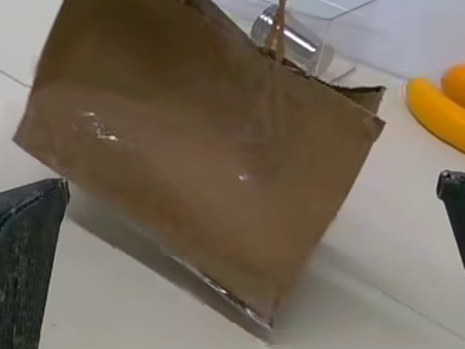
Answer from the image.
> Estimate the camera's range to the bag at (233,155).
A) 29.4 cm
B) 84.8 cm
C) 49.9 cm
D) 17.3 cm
A) 29.4 cm
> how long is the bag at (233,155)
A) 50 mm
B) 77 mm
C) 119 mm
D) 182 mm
D) 182 mm
